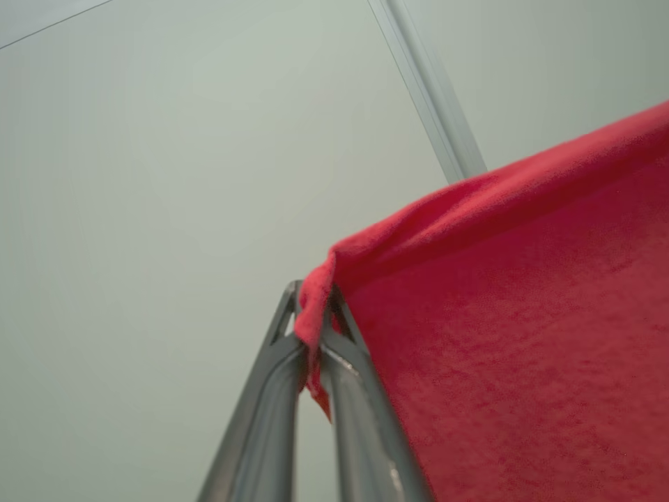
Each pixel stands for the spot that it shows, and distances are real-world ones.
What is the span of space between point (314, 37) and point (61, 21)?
0.349 metres

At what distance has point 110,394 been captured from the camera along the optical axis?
441mm

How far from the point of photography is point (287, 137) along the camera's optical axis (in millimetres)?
489

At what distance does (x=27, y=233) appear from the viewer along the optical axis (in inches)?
16.87

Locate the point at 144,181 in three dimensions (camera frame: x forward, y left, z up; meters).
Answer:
(0.455, 0.258, 0.095)

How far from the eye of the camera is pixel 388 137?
514 millimetres

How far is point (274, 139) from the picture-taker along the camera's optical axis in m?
0.485

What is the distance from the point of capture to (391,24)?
1.697 ft

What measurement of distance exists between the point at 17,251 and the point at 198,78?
1.109 ft

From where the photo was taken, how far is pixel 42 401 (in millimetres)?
425

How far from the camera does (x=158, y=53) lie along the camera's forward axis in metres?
0.461

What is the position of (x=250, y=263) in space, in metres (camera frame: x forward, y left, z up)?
(0.478, 0.118, -0.018)

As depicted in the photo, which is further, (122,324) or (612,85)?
(612,85)

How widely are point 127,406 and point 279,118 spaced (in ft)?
1.492

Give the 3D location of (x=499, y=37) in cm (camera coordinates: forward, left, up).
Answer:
(54.2, -25.5, 33.2)

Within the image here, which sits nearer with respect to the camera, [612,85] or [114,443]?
[114,443]

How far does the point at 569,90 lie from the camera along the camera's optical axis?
1.834ft

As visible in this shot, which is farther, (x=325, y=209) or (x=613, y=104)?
(x=613, y=104)

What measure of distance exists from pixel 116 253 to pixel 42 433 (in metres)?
0.268

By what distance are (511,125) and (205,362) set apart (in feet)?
1.909

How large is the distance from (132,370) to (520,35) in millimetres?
765
